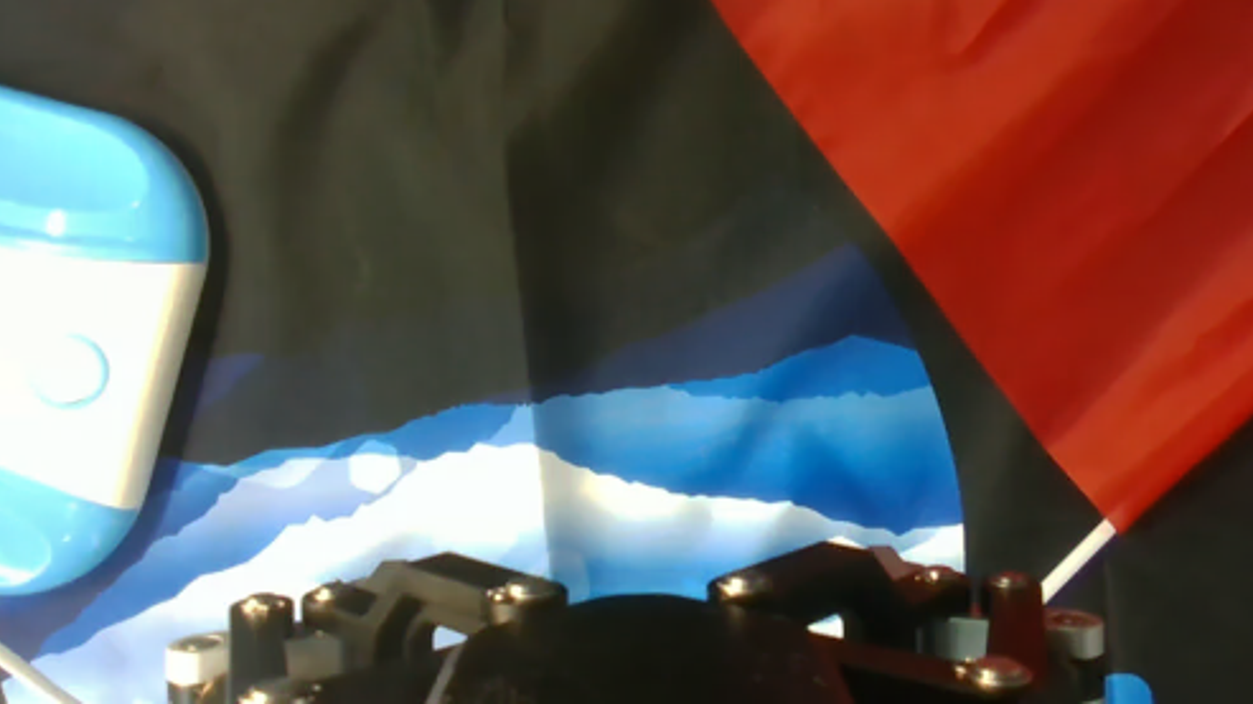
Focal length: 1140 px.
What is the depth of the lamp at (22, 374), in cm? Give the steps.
Actual size ≈ 17.2 cm
Endpoints: (22, 95), (22, 590)
Size in the image = 590 - 95 = 495 px
Depth = focal length · actual size / size in the image = 1140 · 17.2 / 495 = 39.6 cm
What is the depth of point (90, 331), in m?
0.39
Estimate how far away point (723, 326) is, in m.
0.42
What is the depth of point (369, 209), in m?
0.42
